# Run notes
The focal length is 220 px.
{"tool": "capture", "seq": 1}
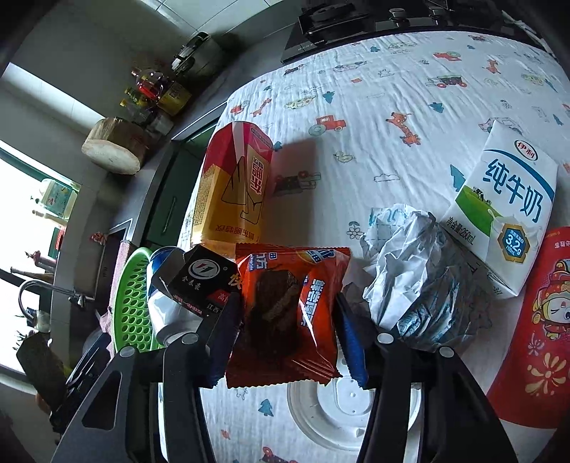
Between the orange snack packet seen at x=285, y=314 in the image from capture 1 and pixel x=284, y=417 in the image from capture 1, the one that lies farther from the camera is pixel x=284, y=417 in the image from capture 1.
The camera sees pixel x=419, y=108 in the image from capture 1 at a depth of 16 cm.
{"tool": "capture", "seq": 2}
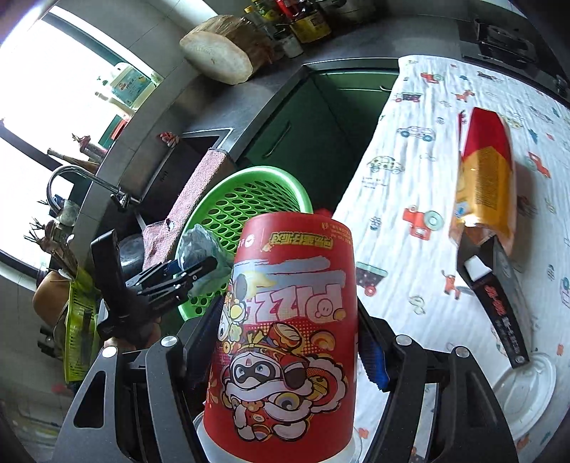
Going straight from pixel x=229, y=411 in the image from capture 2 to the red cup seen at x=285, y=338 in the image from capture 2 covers 4 cm.
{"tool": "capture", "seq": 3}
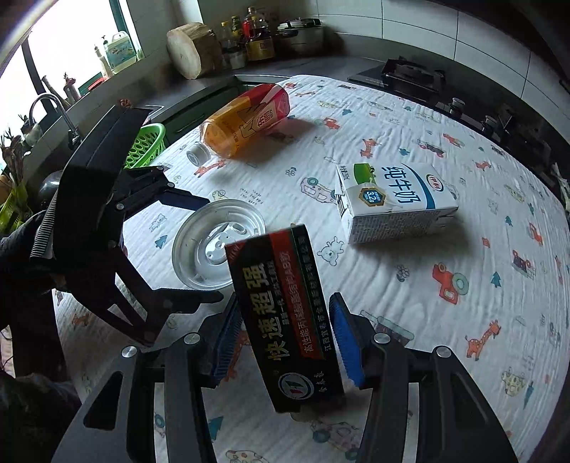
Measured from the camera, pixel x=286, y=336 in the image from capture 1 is 10 cm away.
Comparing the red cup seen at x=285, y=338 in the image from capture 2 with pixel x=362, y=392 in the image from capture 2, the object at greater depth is pixel x=362, y=392 in the image from capture 2.
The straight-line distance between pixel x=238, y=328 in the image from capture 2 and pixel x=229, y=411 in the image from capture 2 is 4 cm.
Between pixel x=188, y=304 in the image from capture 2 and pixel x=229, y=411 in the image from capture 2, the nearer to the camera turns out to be pixel x=229, y=411 in the image from capture 2.
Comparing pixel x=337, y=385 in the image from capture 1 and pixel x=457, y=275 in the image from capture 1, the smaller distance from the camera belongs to pixel x=457, y=275 in the image from capture 1.
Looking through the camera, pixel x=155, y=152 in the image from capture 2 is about 73 cm away.
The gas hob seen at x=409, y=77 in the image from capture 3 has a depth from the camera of 46 cm.
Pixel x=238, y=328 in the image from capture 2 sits 8 cm from the camera.
